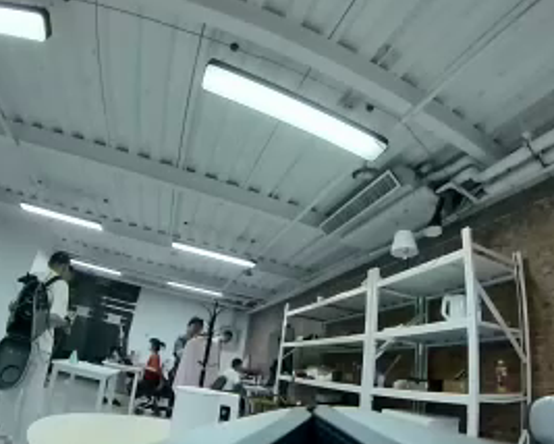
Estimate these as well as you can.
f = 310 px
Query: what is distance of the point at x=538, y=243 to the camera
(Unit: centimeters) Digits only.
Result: 180.3
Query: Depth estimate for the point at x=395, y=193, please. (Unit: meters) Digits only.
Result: 2.712
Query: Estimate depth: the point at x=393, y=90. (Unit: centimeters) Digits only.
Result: 183.0
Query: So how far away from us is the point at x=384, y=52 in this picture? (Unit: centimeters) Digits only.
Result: 180.7
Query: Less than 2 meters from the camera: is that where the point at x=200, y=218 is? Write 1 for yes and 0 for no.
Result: 0
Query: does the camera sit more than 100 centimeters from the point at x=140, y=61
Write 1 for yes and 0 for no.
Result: 1
